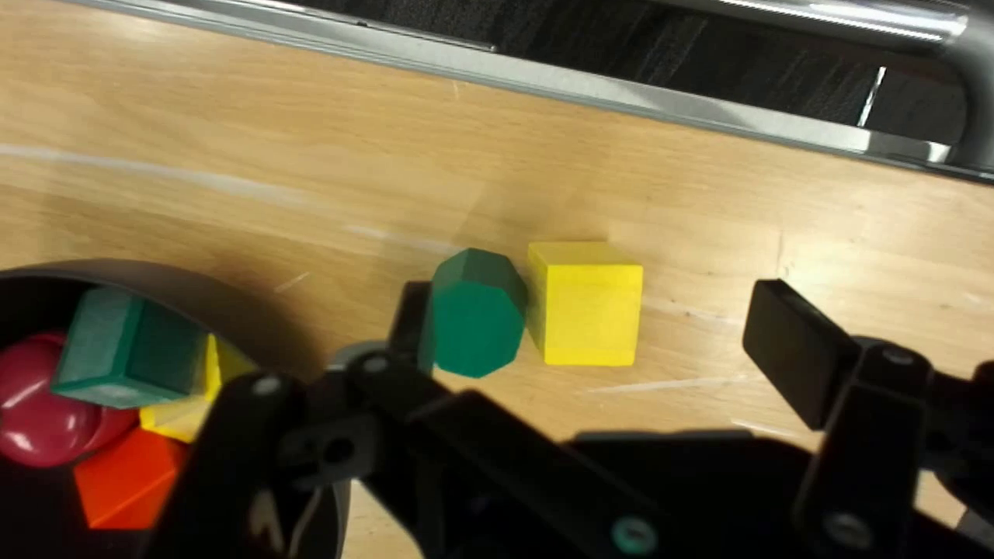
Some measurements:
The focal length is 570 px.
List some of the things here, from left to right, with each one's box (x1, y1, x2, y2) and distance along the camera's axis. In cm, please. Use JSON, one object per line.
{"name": "black bowl", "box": [0, 259, 321, 558], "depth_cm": 24.2}
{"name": "green cube", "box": [51, 287, 206, 409], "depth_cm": 18.9}
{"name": "orange block", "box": [74, 429, 186, 529], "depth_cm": 21.6}
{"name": "yellow cube", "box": [139, 335, 253, 443], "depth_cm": 21.4}
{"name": "green octagonal block", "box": [432, 248, 528, 378], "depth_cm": 19.6}
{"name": "yellow cube", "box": [527, 242, 643, 366], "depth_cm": 20.1}

